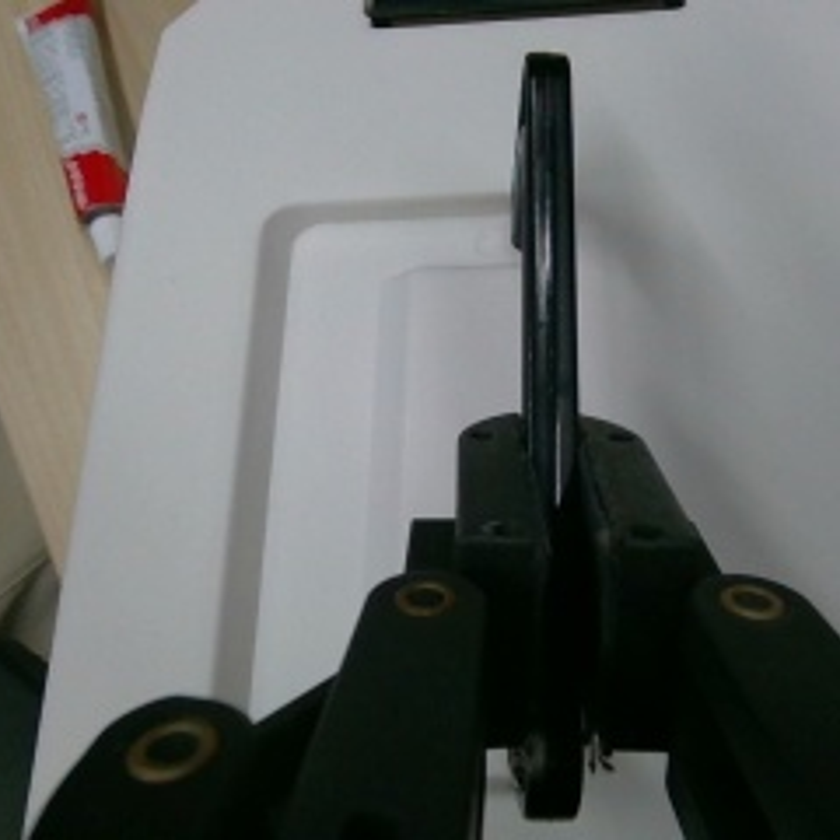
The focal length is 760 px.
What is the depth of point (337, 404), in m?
0.149
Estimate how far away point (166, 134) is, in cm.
17.0
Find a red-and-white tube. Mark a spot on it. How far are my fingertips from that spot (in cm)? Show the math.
Where the fingertips would meet: pixel (527, 478), depth ≈ 11.2 cm
Red-and-white tube: pixel (57, 33), depth ≈ 29.9 cm
Ahead = object depth - fingertip depth = 29.9 - 11.2 = 18.7 cm
Right of the fingertips ≈ -17.1 cm
Down from the fingertips ≈ -16.3 cm
Straight-line distance = √(ahead² + right² + down²) = √(18.7² + (-17.1)² + (-16.3)²) = 30.1 cm
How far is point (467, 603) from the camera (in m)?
0.071
